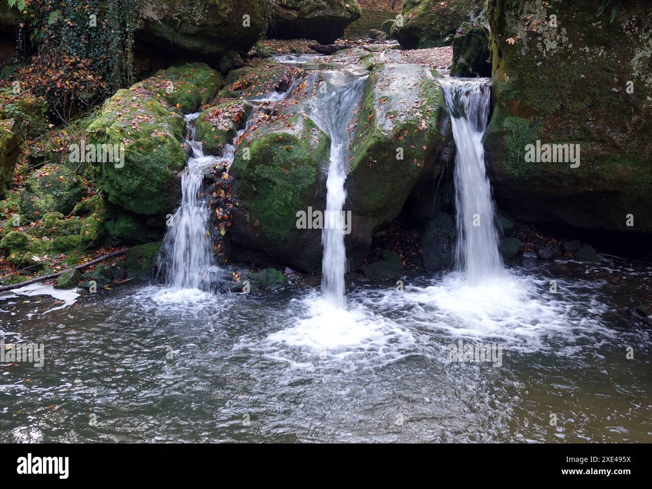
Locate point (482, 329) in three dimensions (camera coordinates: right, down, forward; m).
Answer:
(2.53, 1.37, 7.84)

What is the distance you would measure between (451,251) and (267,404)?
6.15 m

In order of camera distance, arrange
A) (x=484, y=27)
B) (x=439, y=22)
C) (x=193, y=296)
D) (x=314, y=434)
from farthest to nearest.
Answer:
(x=439, y=22) → (x=484, y=27) → (x=193, y=296) → (x=314, y=434)

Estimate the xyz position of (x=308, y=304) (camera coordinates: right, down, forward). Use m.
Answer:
(-0.32, 1.09, 8.78)

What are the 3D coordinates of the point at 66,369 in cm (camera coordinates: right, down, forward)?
(-350, 168, 652)

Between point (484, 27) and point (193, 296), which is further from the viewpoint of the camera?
point (484, 27)

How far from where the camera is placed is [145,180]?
9.73 metres

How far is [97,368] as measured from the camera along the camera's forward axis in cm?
656

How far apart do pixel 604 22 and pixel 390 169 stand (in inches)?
184

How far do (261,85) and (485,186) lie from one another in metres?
6.34

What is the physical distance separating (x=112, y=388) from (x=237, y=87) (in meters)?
9.14

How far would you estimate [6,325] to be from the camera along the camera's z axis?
7694mm

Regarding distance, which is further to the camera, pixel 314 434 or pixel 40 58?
pixel 40 58

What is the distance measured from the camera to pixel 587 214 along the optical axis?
34.5 feet

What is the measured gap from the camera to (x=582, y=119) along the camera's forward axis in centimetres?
946

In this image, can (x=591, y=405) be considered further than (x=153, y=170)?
No

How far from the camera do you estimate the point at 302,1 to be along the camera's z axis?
1757 cm

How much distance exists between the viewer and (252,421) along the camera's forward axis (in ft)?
18.1

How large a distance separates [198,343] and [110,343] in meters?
1.29

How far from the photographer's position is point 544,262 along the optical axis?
1081 centimetres

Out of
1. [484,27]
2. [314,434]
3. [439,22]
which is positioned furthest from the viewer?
[439,22]

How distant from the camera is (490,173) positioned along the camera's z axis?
10.4 meters

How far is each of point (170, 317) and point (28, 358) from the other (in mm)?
2114
